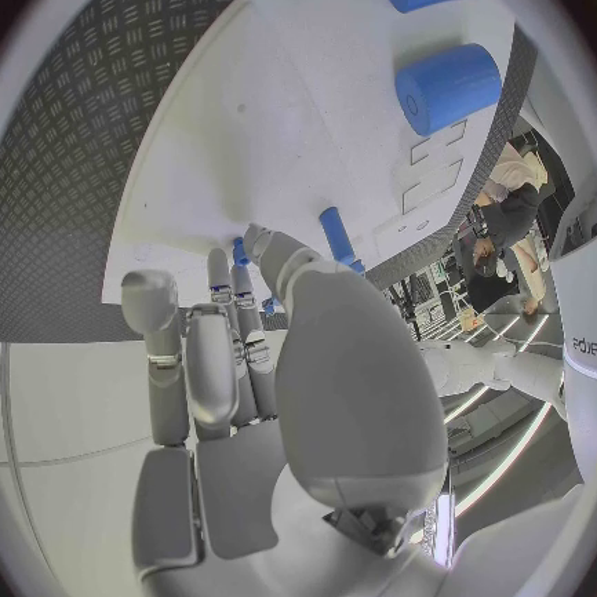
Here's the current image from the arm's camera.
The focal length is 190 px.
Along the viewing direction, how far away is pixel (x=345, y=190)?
0.150 metres.
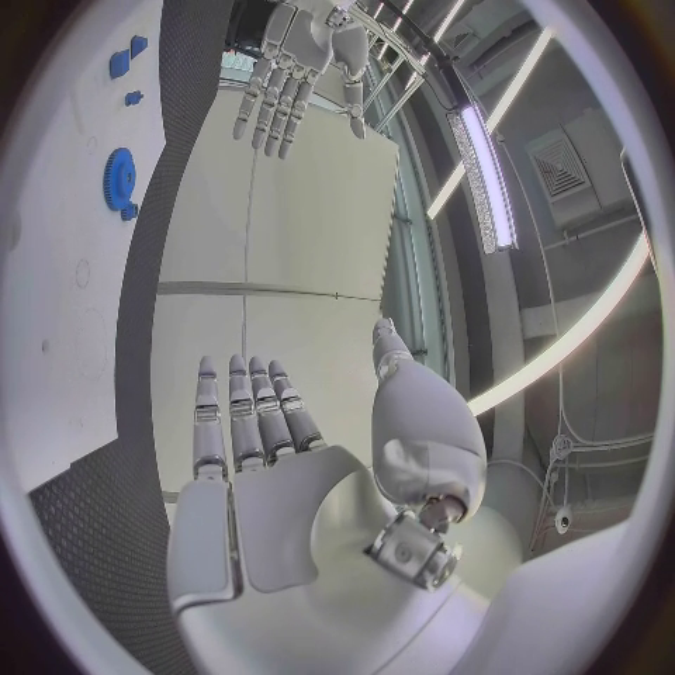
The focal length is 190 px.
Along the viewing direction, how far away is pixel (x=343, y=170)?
0.913 metres.
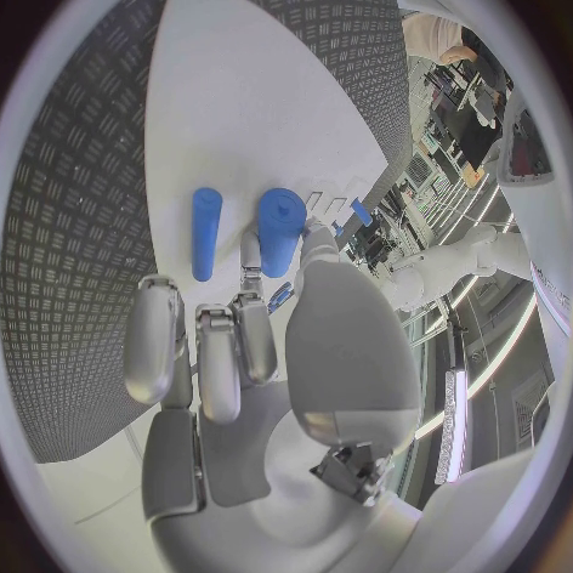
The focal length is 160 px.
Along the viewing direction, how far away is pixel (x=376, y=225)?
1.522 metres.
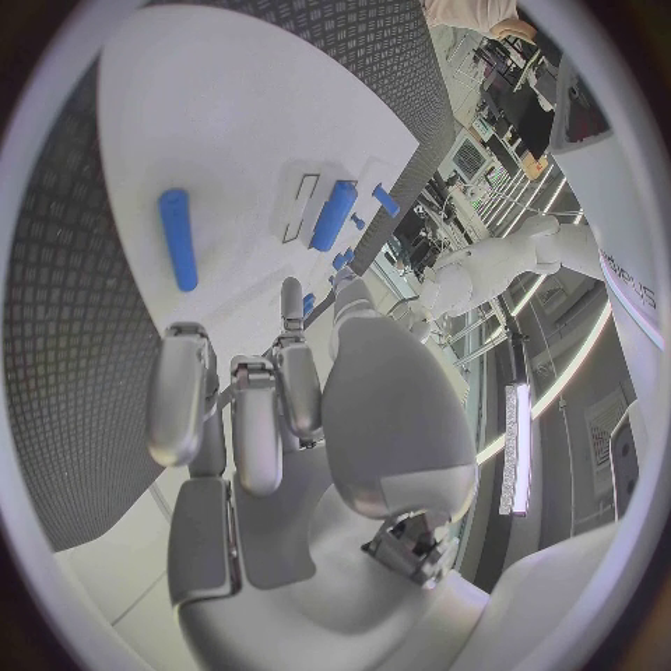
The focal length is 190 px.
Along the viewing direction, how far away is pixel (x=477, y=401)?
1.874 metres.
